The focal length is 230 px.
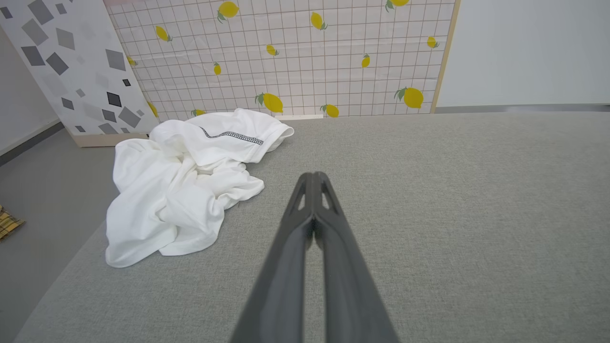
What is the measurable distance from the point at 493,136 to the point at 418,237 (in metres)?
0.268

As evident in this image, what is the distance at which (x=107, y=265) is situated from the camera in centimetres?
25.2

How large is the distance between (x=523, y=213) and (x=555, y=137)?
231 mm

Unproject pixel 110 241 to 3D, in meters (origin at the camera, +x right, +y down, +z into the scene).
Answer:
(-0.195, 0.078, 0.225)

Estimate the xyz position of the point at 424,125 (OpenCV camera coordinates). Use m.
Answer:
(0.222, -0.071, 0.430)

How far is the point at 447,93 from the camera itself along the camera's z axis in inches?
42.61

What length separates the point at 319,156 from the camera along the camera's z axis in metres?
0.364

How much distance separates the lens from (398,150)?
361 mm

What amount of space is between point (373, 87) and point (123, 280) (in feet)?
3.072

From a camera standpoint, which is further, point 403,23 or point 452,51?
point 452,51

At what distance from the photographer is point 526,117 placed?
44.2cm

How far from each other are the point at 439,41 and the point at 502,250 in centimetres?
84.2

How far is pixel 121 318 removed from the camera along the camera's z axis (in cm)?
20.6

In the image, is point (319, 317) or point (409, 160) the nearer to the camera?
point (319, 317)

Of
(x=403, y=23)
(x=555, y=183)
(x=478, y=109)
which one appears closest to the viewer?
(x=555, y=183)

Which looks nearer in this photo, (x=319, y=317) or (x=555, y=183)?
(x=319, y=317)

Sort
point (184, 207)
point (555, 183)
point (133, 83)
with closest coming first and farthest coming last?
point (184, 207) → point (555, 183) → point (133, 83)

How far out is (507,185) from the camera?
285mm

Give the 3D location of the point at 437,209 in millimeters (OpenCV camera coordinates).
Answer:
(152, 52, 265)

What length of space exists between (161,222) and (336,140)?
28.0 cm

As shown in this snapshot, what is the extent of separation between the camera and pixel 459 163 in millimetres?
325

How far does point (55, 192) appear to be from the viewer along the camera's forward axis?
0.940 meters

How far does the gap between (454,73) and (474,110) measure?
237 millimetres
